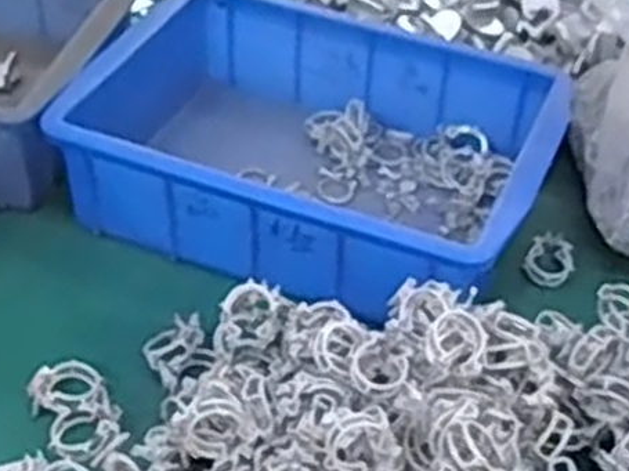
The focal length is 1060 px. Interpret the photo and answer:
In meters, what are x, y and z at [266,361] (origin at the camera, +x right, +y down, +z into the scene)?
(-0.022, 0.057, 0.480)

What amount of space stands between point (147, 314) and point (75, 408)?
7.0 centimetres

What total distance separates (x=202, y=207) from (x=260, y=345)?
9.1 cm

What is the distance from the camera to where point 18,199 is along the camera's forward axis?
1.948 ft

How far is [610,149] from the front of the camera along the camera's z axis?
554 millimetres

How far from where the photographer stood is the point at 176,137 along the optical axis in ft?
2.145

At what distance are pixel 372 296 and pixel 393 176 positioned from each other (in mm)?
130

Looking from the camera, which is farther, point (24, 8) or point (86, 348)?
point (24, 8)

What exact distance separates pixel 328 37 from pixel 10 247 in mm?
221

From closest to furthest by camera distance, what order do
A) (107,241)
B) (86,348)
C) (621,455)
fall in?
(621,455), (86,348), (107,241)

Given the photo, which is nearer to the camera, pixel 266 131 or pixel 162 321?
pixel 162 321

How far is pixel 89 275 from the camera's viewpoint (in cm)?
56.1

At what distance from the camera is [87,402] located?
0.488 m

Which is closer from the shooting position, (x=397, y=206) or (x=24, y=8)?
(x=397, y=206)

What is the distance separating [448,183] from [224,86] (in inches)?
6.50

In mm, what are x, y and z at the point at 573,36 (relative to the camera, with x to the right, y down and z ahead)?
(163, -125, 669)

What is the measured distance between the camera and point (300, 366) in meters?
0.462

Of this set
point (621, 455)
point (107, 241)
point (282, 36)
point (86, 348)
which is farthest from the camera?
point (282, 36)

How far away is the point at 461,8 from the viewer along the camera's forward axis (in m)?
0.697

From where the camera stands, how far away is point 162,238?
569mm

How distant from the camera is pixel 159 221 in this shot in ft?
1.840

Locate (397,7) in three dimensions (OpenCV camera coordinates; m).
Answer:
(0.056, -0.153, 0.719)

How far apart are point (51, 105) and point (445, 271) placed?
22.1 cm
